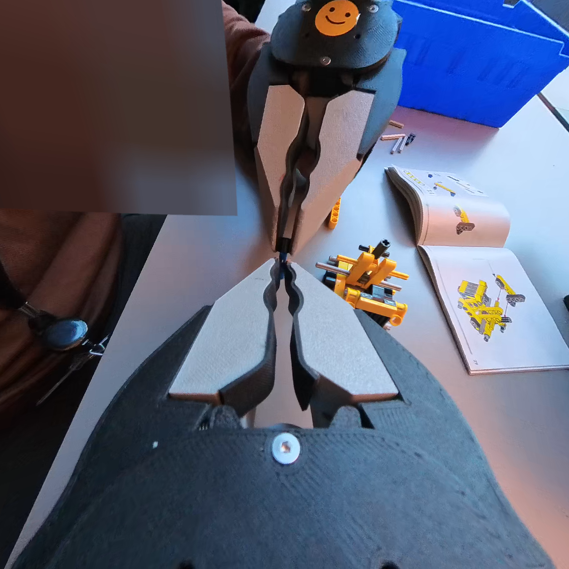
distance between point x=551, y=53 and point x=567, y=344 (cm)	36.8
point x=551, y=53 distance from viewpoint (cm)	30.1
distant one of point x=268, y=315, point x=323, y=161	point x=323, y=161
point x=479, y=403-to-point x=531, y=57 depth gap (cm)	13.7
